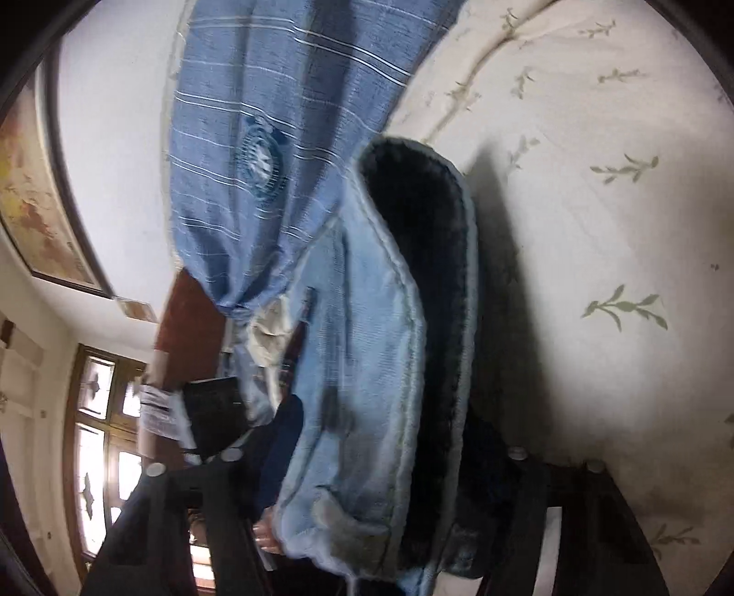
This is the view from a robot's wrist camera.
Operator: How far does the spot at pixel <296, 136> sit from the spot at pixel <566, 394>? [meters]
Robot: around 0.419 m
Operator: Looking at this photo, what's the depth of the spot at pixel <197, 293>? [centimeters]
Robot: around 107.6 cm
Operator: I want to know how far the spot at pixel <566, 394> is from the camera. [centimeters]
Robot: around 6.9 cm
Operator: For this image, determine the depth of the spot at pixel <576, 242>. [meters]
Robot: around 0.070 m
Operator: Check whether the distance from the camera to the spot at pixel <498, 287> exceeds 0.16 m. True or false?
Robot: false
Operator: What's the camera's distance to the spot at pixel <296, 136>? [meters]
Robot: around 0.325 m
